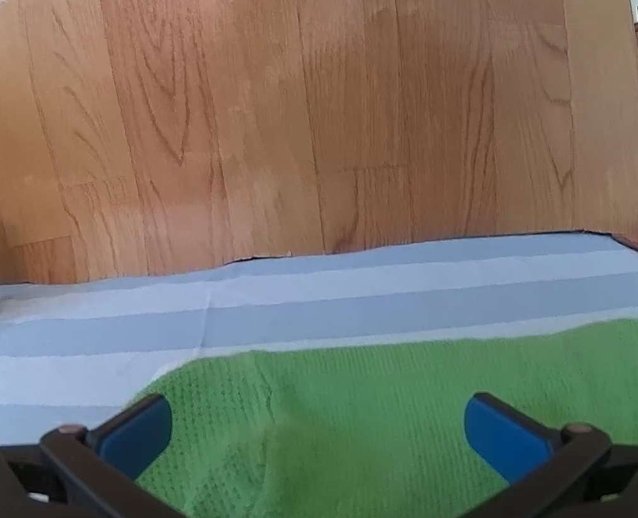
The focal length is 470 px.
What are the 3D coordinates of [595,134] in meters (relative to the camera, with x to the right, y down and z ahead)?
(0.287, -0.135, 0.421)

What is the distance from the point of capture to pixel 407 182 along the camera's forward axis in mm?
452

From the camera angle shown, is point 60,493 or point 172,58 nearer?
point 60,493

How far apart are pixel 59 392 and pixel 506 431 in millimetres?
268

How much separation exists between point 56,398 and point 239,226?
25.1 centimetres

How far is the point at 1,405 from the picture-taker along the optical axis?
0.250 meters

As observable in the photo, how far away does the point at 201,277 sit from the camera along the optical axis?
42.7 cm

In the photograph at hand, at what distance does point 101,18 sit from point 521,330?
17.54 inches

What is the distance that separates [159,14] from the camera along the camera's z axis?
14.82 inches

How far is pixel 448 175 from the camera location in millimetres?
449

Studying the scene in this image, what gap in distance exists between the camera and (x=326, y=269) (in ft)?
1.353

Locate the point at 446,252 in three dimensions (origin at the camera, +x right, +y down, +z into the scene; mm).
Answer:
(119, -7, 433)

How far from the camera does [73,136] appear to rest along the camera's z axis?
0.418m

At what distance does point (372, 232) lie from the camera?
1.538 feet

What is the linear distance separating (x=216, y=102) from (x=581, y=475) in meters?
0.419

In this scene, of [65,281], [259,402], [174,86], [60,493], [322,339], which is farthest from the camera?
[65,281]

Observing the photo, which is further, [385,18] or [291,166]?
[291,166]

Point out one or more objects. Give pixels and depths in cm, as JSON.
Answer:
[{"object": "bench", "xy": [313, 311], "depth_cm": 34.2}]
